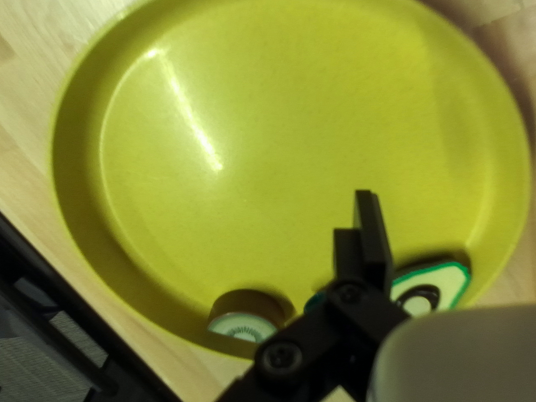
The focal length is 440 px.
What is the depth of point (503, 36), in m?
0.209
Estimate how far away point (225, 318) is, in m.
0.282
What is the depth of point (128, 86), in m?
0.220
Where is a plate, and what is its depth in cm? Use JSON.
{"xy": [258, 107], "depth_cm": 22.6}
